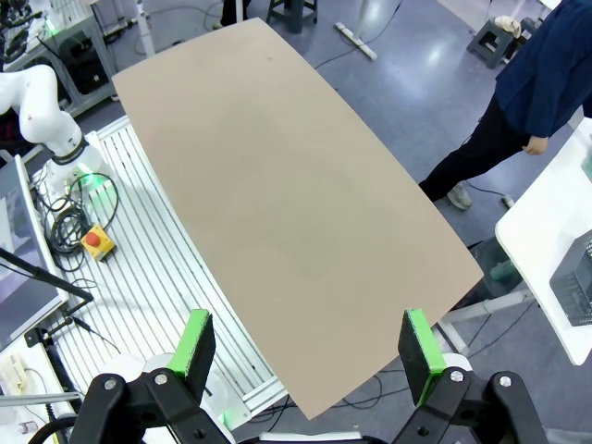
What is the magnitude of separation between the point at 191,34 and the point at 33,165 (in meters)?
1.581

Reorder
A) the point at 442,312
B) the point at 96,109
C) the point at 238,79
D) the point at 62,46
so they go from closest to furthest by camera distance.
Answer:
1. the point at 442,312
2. the point at 238,79
3. the point at 62,46
4. the point at 96,109

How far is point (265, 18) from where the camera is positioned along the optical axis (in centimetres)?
240.5

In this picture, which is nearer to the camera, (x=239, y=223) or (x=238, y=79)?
(x=239, y=223)

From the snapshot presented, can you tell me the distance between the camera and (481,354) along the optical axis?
161.5cm

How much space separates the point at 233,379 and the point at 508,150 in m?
1.297

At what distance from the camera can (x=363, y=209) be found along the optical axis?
85.7 centimetres

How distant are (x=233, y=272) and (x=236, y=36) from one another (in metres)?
0.852

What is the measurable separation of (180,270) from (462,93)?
2.517m

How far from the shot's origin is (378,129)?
82.34 inches

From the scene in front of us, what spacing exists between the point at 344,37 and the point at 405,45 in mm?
547

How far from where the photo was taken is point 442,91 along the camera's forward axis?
231.8cm

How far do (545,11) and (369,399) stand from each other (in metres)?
3.912

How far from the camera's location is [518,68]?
884 millimetres

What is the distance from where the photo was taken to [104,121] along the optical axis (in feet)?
6.484

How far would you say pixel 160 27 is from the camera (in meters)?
2.325

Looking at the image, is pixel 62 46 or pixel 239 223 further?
pixel 62 46

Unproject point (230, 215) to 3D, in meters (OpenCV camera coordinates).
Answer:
(-0.163, -0.034, 0.813)

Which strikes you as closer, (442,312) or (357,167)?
(442,312)

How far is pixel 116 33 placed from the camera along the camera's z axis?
7.147ft

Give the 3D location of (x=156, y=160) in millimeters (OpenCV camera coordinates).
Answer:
(-383, -189, 849)

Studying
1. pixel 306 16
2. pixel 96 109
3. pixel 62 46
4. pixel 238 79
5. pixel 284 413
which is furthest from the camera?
pixel 306 16

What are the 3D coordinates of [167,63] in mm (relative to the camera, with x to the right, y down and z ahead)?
(-440, -566, 988)
